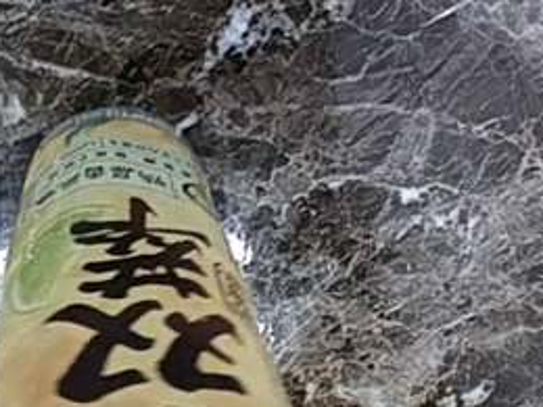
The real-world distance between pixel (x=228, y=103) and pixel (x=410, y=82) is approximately 70 mm.
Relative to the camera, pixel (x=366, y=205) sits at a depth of 278 mm.
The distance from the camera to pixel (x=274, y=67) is 254 mm.
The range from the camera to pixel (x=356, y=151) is 270 mm.
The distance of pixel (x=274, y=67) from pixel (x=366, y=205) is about 66 mm.
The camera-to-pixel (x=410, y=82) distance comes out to 266 mm.
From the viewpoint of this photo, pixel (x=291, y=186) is 269 mm away.
